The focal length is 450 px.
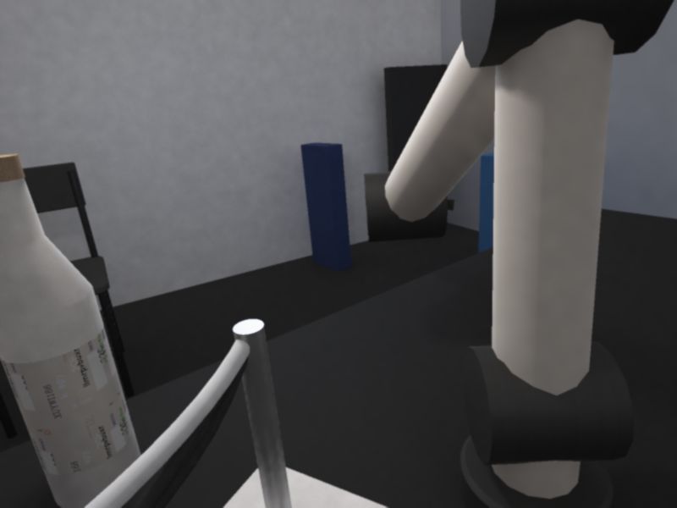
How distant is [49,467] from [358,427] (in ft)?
0.912

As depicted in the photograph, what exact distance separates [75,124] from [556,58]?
2.489 m

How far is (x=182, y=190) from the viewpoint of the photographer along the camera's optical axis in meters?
2.548

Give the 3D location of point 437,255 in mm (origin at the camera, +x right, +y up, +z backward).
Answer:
(630, -8, -2868)

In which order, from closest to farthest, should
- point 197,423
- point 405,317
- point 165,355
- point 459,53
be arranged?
1. point 197,423
2. point 459,53
3. point 405,317
4. point 165,355

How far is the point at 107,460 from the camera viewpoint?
0.392 meters

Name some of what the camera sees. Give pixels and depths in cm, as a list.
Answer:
- bottle [57,355]: 35.0 cm

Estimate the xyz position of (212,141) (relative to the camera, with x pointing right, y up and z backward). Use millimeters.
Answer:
(-718, 641, -2563)

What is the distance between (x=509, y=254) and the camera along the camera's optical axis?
29.1 centimetres

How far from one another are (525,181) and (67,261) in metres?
0.352

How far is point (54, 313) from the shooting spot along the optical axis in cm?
34.2

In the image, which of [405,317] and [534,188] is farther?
[405,317]

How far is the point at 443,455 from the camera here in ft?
1.372

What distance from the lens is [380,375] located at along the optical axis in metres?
0.544

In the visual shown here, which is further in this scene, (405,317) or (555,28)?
(405,317)

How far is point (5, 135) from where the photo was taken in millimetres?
2095

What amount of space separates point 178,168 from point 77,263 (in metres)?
0.885

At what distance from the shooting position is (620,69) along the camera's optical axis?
86.09 inches
